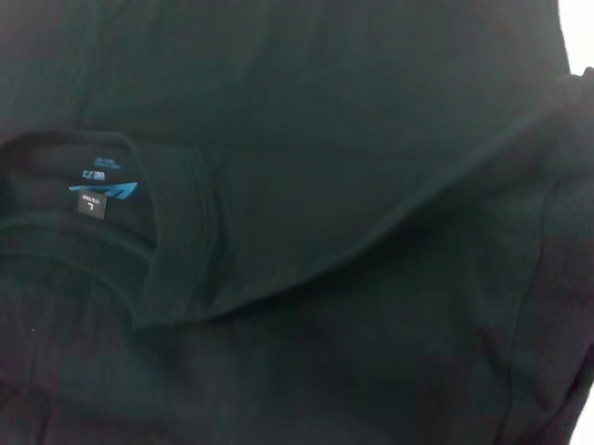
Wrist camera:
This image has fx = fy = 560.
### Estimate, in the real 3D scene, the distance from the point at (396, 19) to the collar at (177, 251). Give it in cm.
Looks like 16.2 cm.

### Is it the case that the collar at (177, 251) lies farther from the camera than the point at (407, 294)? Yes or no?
yes

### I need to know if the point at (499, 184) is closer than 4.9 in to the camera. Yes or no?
no

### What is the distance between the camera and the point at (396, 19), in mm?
Maybe 288 mm.

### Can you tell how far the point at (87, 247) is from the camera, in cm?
Around 30.8 cm.

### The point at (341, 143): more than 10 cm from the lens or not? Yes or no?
yes

